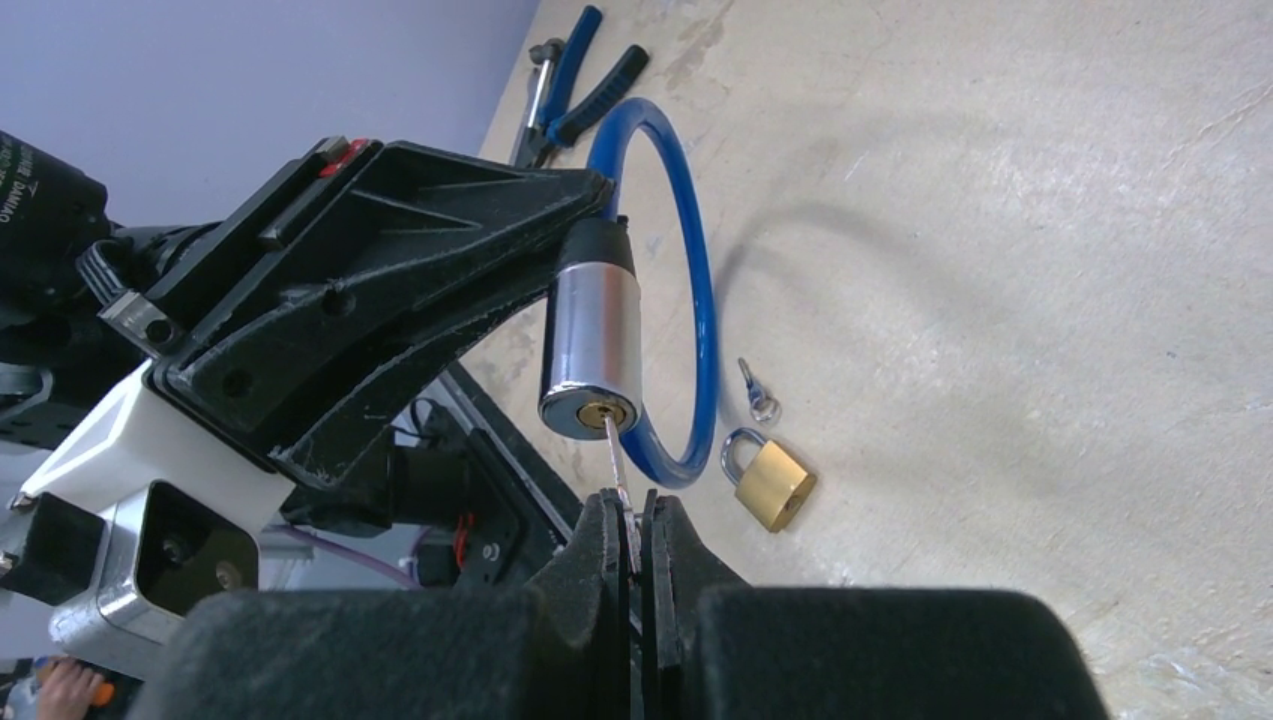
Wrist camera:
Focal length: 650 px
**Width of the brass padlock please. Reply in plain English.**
The physical width of the brass padlock comes out to 36 mm.

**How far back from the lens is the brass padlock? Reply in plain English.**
The scene depth at the brass padlock is 328 mm.

